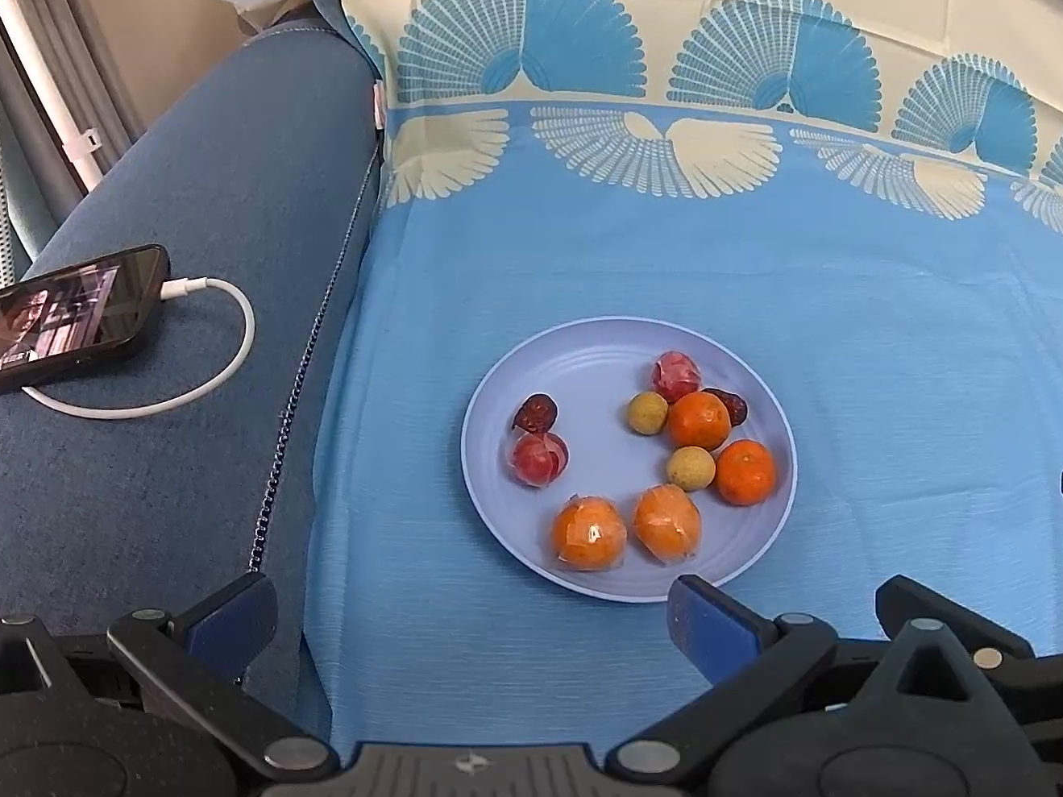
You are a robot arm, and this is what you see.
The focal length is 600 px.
If y increases upward from the bottom of the image, is the y of the phone at (43, 326) minus the y of the red fruit at (540, 458) negative or positive?
Positive.
Imagine walking toward the camera from a point far beyond both objects along its line of sight. Which would you reach second, the yellow-green fruit at (647, 410) or the phone at (43, 326)?
The phone.
Taking horizontal pixel position as a number rising toward the right, does the yellow-green fruit at (647, 410) score lower than the phone at (43, 326)?
No.
If the photo were cut vertically halfway between the phone at (43, 326) and the red fruit at (540, 458), would the red fruit at (540, 458) be on the left or right piece?
Right.
Suppose you list the objects from nearest to farthest relative to the camera. Is the phone at (43, 326) listed later than the yellow-green fruit at (647, 410)?
No.
